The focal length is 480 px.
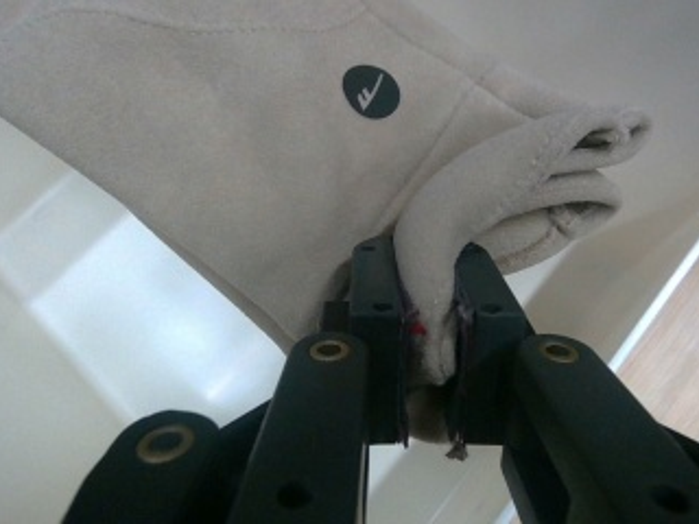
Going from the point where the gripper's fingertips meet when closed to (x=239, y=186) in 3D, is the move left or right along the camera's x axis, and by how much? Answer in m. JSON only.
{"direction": "left", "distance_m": 0.043}

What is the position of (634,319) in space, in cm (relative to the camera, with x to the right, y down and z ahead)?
(12.8, 2.6, 20.6)

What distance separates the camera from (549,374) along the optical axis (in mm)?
66

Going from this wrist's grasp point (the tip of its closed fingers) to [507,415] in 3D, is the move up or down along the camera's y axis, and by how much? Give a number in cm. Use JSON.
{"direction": "down", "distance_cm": 1.8}

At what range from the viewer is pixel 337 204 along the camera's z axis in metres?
0.123

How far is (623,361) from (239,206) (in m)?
0.177

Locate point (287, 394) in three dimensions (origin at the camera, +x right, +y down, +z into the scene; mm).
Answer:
(-8, 18, 63)

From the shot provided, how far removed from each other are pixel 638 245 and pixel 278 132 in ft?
0.594

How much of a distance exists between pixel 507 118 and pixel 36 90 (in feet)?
0.425

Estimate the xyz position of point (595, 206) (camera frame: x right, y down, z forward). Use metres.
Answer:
(0.063, -0.014, 0.118)

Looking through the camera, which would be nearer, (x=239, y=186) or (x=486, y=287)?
(x=486, y=287)

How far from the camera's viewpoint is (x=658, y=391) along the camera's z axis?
7.61 inches

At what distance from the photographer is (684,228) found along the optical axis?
218mm

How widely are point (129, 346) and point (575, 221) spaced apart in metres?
0.207

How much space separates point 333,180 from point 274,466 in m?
0.087

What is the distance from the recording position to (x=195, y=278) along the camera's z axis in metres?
0.242

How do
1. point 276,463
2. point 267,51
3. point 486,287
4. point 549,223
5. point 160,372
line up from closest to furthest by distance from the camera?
point 276,463, point 486,287, point 549,223, point 267,51, point 160,372

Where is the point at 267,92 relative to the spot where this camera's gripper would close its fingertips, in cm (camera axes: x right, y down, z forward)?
(-3.9, -5.8, 2.9)

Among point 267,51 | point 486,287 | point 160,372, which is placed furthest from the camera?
point 160,372

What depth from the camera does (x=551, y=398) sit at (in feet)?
0.199

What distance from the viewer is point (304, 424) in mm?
58

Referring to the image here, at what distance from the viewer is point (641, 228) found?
8.72 inches

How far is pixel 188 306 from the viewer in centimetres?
23.6

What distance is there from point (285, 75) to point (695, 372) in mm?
203

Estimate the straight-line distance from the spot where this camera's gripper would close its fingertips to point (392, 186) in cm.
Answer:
3.1

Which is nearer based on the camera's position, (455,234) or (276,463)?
(276,463)

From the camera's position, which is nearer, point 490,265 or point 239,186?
point 490,265
